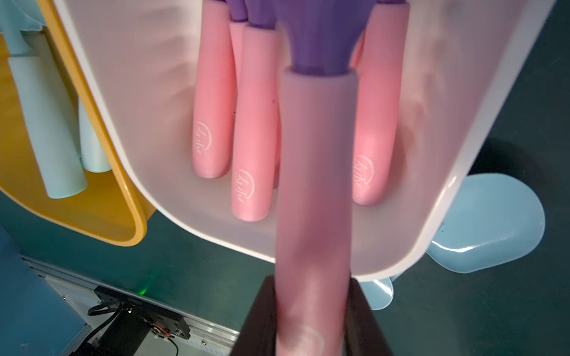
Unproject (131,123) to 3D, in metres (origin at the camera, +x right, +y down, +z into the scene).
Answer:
(-0.080, -0.027, 0.138)

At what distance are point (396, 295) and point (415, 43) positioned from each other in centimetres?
21.1

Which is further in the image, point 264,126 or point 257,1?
point 264,126

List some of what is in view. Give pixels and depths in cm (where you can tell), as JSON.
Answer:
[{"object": "purple shovel", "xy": [314, 169]}, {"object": "white tub", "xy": [121, 50], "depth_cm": 12.1}]

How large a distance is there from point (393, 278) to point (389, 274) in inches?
4.50

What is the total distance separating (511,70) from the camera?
0.067m

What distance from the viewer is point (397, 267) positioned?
128 mm

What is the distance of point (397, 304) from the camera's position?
0.253 m

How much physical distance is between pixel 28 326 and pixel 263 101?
0.816 metres

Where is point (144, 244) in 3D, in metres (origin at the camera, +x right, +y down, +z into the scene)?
(-0.186, 0.081, 0.369)

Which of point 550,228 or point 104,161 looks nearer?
point 550,228

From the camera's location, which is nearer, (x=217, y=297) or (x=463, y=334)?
(x=463, y=334)

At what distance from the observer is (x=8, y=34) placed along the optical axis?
178 mm

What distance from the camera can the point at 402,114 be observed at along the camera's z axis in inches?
5.32

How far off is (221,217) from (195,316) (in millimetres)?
358

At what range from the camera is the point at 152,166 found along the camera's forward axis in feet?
0.510

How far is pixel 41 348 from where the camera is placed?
2.192ft

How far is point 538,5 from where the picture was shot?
5.8 cm
